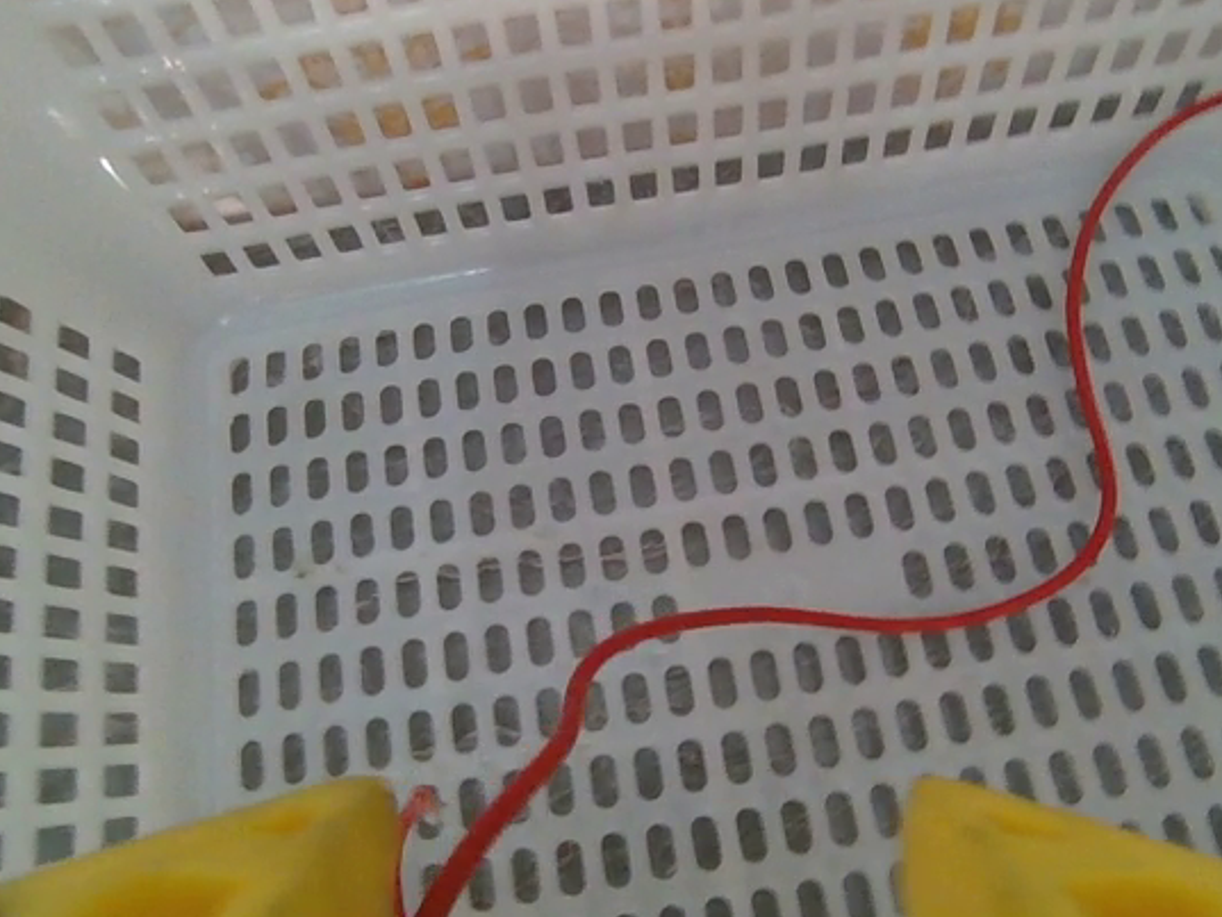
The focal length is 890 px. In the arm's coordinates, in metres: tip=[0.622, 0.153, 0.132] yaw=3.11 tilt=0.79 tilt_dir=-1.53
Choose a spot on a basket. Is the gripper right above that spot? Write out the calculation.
Basket: at (592, 85)
Spot straight below the gripper: (685, 807)
Gap right in the image ≈ -0.017 m
Gap up in the image ≈ 0.149 m
Image right, in the arm's axes = (cos(yaw), sin(yaw)) = (cos(3.11), sin(3.11)) = (-1.000, 0.032)
Image up, in the arm's axes = (-sin(yaw), cos(yaw)) = (-0.032, -1.000)
Move = gap right * image right + gap up * image up = -0.017 * (-1.000, 0.032) + 0.149 * (-0.032, -1.000) = (0.012, -0.150) m
Target = tip + move = (0.622, 0.153) + (0.012, -0.150) = (0.634, 0.003) m
Distance to move = sqrt(0.012^2 + (-0.150)^2) = 0.150 m
Lined up (within 0.02 m)? 0.150 >= 0.02, so no
